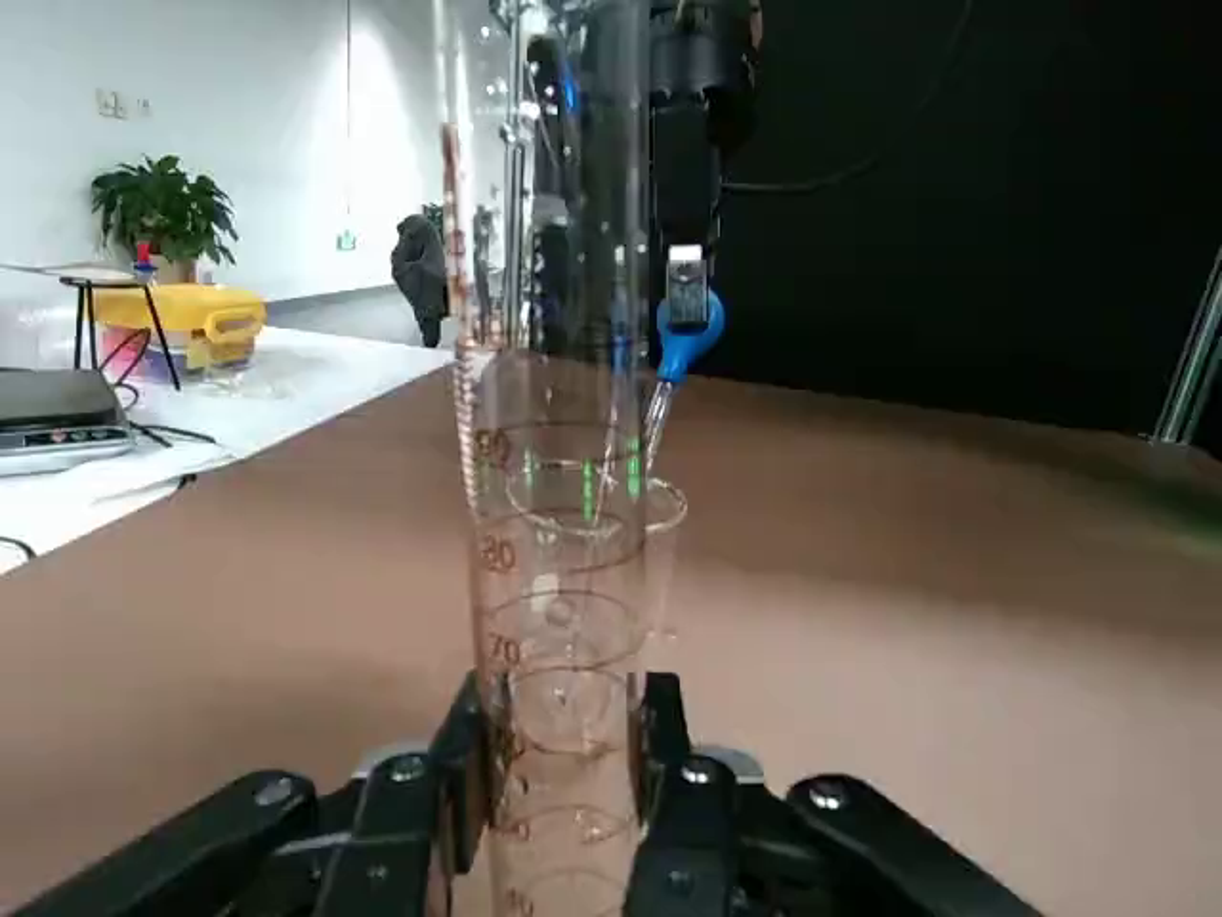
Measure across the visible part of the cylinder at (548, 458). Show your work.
Physical size ~ 2.6 cm
Edges: (463, 458), (642, 458)
Size in the image = 642 - 463 = 179 px
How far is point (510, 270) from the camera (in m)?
0.10
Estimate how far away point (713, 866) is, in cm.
8.0
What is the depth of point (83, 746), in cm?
31.7
